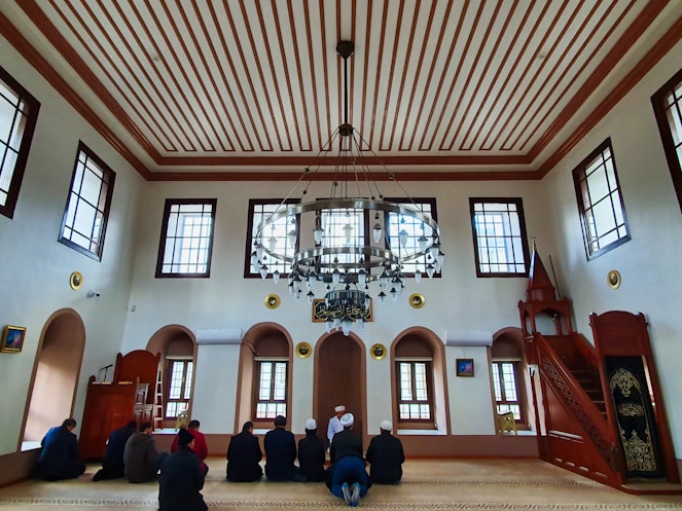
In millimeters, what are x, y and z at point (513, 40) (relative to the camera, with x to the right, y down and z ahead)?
(2206, -2740, 5691)

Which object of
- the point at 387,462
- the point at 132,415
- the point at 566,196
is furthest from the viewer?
the point at 566,196

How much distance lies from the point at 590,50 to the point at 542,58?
1.95 ft

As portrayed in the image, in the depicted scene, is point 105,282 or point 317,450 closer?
point 317,450

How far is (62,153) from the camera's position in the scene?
6196 mm

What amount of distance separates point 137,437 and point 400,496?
332cm

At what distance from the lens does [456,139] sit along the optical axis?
8050 mm

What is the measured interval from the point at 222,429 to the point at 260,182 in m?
4.69

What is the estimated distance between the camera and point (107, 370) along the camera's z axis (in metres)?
7.15

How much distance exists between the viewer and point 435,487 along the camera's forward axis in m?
5.20

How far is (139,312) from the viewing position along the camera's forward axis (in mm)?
7916

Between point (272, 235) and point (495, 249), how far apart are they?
17.6ft

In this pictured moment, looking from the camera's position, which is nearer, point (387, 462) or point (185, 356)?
point (387, 462)

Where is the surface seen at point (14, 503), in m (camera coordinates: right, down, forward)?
(-3.34, 2.55, 4.32)

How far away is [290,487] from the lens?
204 inches

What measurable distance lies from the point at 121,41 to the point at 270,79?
6.38 feet

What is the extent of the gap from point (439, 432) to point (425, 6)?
6.39m

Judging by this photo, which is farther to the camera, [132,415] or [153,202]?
[153,202]

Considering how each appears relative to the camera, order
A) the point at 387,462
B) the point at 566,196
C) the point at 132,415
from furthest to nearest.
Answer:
the point at 566,196 → the point at 132,415 → the point at 387,462

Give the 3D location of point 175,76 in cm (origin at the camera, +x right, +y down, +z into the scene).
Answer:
(-238, -255, 624)

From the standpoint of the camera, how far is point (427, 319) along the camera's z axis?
7899 millimetres

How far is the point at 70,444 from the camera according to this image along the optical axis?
5.49 metres

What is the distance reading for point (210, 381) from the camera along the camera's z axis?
7.46 m
